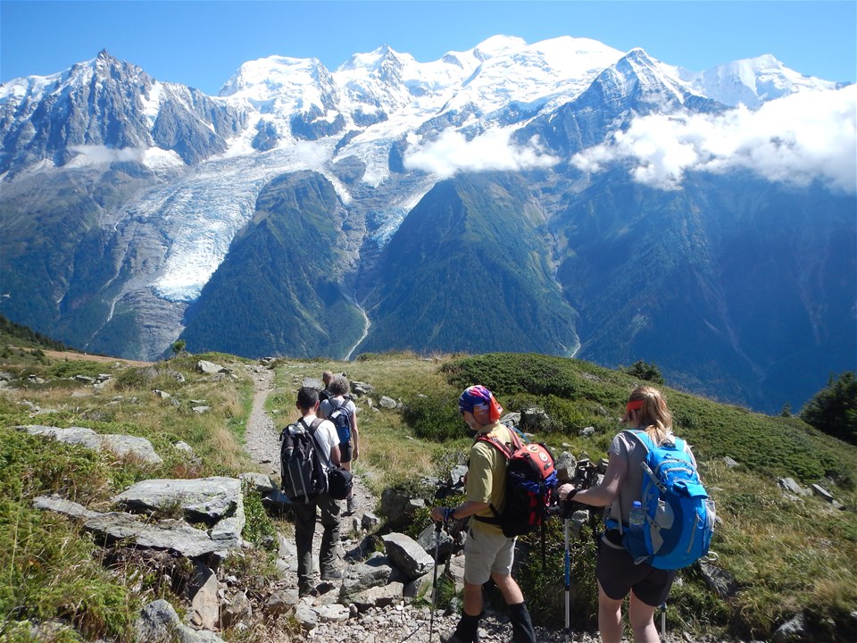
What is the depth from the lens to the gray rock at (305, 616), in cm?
619.9
